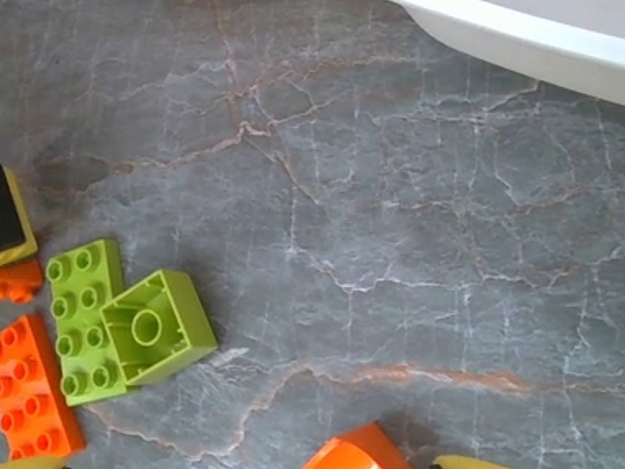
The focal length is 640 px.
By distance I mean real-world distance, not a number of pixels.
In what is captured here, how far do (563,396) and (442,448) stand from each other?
0.040m

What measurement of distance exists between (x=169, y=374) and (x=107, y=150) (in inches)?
4.04

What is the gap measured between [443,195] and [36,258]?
0.182m

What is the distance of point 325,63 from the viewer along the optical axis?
241 mm

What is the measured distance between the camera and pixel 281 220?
0.238m

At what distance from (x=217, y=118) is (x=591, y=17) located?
0.134m

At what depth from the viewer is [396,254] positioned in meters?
0.220

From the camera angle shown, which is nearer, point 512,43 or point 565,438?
point 512,43

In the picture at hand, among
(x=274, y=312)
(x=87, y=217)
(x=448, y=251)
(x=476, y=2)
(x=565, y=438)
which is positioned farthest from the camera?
(x=87, y=217)

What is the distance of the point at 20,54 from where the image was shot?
1.004 ft

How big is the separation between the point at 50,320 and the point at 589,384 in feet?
0.695

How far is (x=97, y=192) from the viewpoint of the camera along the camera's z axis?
274mm

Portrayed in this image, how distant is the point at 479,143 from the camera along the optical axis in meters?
0.215

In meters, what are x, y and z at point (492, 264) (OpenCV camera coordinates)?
(0.056, 0.010, 0.207)

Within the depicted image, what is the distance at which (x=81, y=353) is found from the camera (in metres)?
0.252

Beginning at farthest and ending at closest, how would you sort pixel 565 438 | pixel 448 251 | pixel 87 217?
pixel 87 217 → pixel 448 251 → pixel 565 438

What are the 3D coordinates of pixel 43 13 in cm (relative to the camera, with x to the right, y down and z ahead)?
(-13.2, -10.9, 30.4)

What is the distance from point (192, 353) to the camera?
0.228 m

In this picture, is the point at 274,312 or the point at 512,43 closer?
the point at 512,43

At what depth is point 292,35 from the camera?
0.248 m

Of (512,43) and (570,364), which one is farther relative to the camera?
(570,364)

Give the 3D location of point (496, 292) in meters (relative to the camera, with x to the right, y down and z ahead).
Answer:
(0.057, 0.018, 0.206)

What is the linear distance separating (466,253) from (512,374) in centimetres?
4.0
